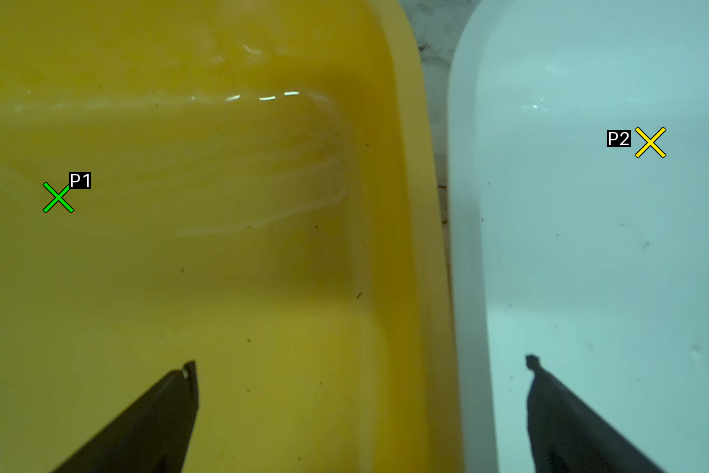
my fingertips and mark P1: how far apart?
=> 15.4 centimetres
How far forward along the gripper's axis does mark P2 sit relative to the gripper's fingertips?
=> 7.5 centimetres
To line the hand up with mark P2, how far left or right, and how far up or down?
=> right by 12.5 centimetres, up by 4.0 centimetres
